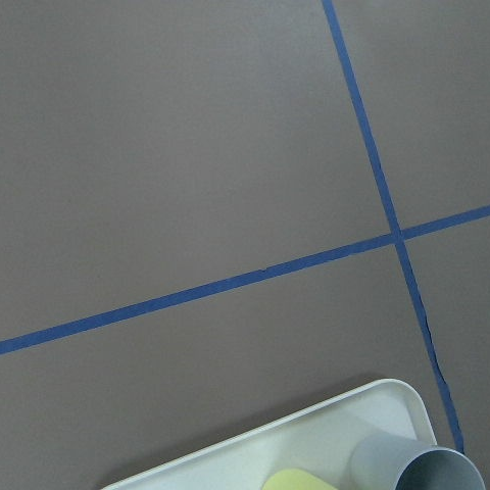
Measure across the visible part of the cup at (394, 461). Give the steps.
True span ≈ 9.7 cm
Edge pixels: (350, 461), (471, 461)
Apparent span = 471 - 350 = 121 px
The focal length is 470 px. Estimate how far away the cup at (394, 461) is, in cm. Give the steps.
Distance from the camera = focal length × true span / apparent span = 470 × 9.7 / 121 = 37.7 cm
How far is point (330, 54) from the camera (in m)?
0.451
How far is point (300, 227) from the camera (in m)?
0.428
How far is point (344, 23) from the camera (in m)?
0.458
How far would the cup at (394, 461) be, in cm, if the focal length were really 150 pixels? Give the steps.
Distance from the camera = focal length × true span / apparent span = 150 × 9.7 / 121 = 12.0 cm
